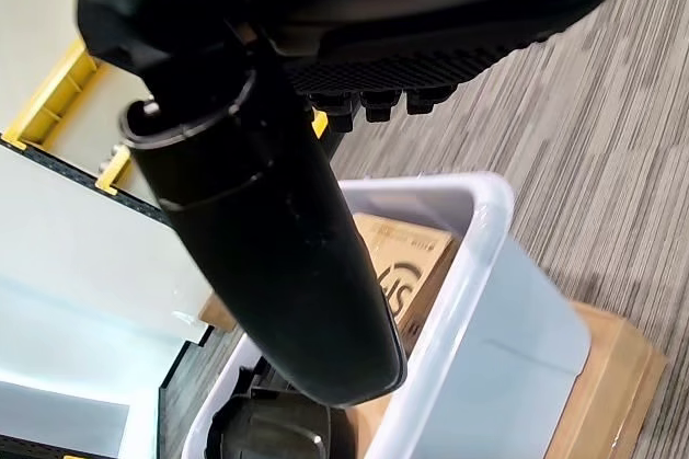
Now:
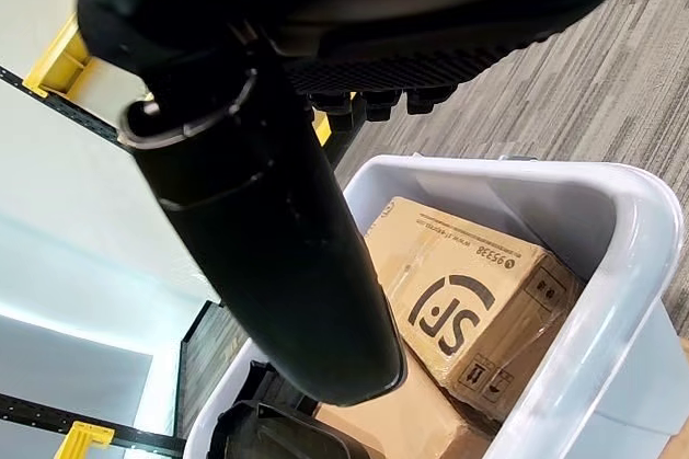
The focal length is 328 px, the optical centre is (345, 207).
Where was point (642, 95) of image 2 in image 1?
[553, 122]
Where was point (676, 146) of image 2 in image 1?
[580, 160]
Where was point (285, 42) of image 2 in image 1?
on the gripper
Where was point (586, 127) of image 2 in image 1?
[514, 150]
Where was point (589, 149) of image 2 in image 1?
[517, 167]
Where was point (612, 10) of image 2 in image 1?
[528, 54]
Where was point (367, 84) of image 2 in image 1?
on the gripper
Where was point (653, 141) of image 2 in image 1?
[563, 158]
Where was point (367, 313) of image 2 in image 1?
on the gripper
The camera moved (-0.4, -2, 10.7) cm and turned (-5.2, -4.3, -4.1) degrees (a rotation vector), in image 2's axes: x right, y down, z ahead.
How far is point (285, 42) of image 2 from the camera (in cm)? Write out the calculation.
Same point in image 1: it moves with the camera, so can't triangulate
Depth by eye ~ 5.2 cm
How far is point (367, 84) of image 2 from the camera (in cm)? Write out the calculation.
Same point in image 1: it moves with the camera, so can't triangulate
Depth by eye ~ 6.7 cm
